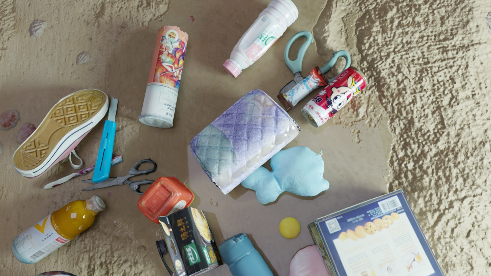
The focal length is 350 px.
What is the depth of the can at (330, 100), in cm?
70.6
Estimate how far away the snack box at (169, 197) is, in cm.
69.0
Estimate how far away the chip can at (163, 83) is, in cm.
76.8
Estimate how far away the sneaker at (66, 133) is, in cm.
76.2
